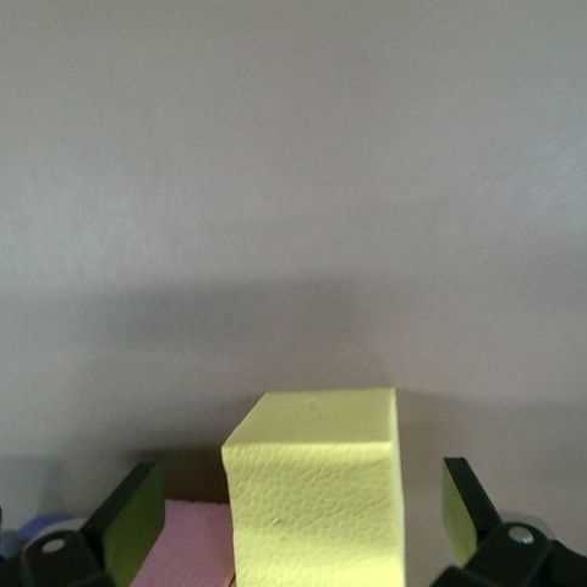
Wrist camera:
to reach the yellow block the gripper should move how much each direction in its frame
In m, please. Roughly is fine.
Right: 0.00 m, up: 0.01 m, back: 0.01 m.
